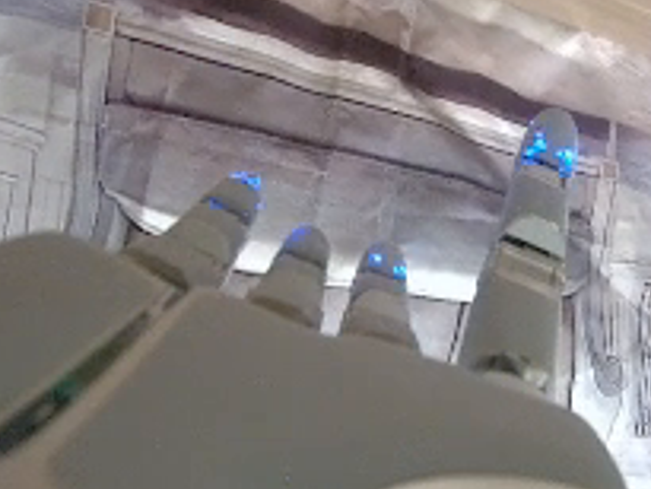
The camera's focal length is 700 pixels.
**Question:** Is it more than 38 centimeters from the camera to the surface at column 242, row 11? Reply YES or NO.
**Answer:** YES

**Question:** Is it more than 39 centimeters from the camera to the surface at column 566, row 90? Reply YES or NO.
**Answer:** YES

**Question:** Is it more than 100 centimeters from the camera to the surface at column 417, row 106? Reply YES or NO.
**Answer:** NO

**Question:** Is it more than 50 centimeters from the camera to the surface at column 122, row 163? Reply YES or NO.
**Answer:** YES

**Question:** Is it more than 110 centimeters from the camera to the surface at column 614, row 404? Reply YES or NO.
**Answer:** NO

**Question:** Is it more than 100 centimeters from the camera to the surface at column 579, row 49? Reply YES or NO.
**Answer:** NO

